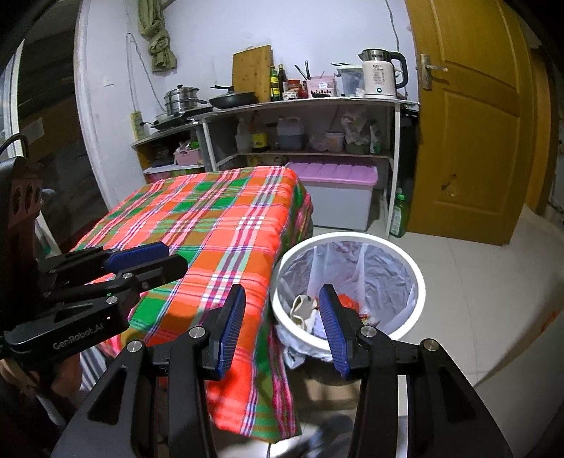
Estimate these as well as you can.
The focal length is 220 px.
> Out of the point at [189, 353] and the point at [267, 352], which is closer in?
the point at [189, 353]
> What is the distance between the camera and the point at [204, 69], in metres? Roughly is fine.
1.24 meters
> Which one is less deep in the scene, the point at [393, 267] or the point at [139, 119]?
the point at [393, 267]
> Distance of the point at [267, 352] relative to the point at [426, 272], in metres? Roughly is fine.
0.94 meters
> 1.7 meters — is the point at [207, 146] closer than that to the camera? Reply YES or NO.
YES
